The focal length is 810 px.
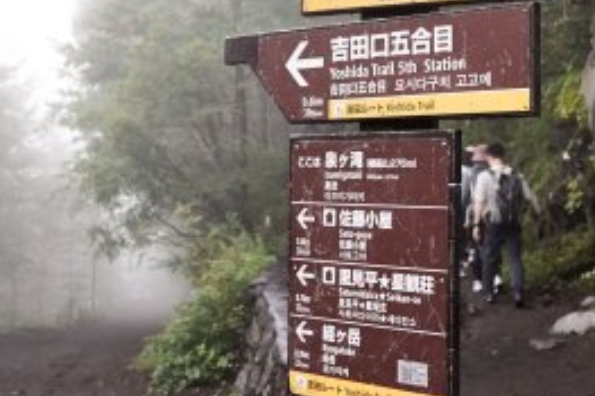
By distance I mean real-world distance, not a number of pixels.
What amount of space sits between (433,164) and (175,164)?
1630 centimetres

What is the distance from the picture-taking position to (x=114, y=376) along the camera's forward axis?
15.5 m

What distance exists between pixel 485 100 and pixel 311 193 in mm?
1013

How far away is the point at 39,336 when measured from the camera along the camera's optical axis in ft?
78.7

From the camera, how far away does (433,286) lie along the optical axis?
3.32 m

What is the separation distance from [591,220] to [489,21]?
9.57m

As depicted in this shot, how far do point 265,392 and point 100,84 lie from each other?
13665 mm

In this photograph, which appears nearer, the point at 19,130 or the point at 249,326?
the point at 249,326

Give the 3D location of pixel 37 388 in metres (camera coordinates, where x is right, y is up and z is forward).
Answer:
(-4.48, -3.25, 15.17)

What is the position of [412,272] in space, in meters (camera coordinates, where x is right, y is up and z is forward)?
(0.49, -0.31, 3.39)

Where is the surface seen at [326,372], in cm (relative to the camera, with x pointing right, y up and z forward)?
(14, -76, 372)

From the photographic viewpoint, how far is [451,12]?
3295mm

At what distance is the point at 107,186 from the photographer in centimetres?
1864

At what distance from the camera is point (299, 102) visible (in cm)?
388

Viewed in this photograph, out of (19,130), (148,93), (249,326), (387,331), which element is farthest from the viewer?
(19,130)

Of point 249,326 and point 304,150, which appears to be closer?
point 304,150

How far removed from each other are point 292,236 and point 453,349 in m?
1.02

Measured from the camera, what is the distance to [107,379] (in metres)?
15.4

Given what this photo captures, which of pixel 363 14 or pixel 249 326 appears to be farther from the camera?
pixel 249 326

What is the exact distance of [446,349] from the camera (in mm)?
3276

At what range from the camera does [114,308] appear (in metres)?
63.2

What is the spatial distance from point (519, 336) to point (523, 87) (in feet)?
24.8

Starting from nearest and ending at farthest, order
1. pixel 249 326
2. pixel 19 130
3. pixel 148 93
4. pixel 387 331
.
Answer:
1. pixel 387 331
2. pixel 249 326
3. pixel 148 93
4. pixel 19 130
